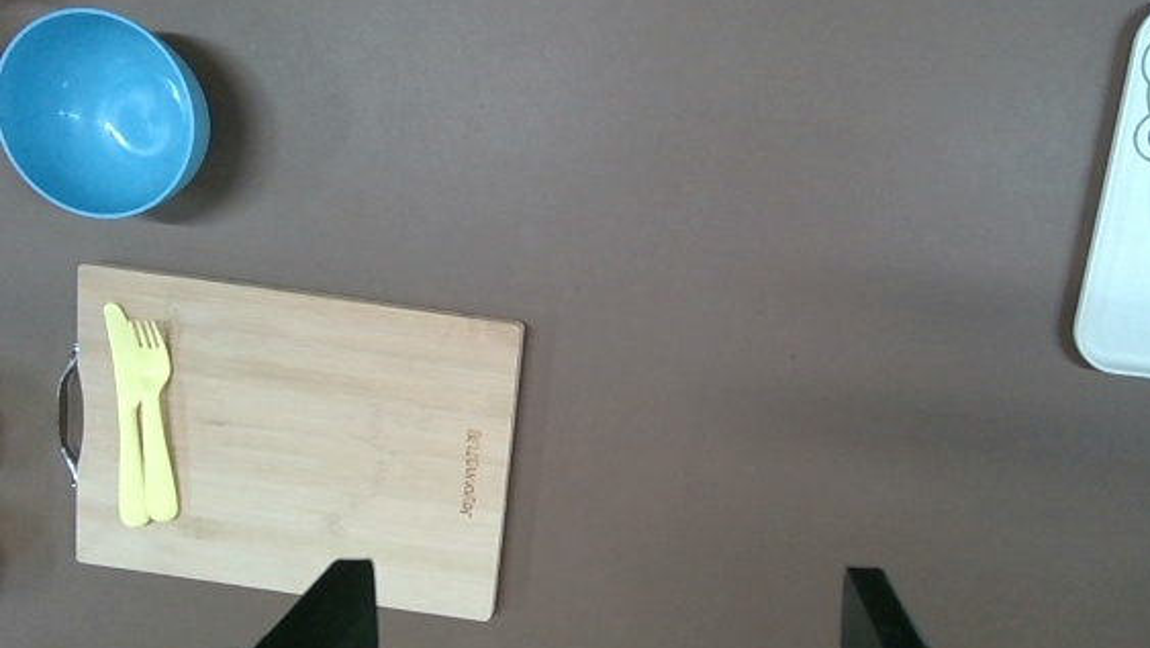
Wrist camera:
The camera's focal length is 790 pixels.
is the cutting board at pixel (342, 426) over 80 centimeters wide
Nope.

depth from camera for the yellow fork at pixel (156, 368)
Measure in cm. Roughly is fine. Reply in plain English.
The depth is 58 centimeters.

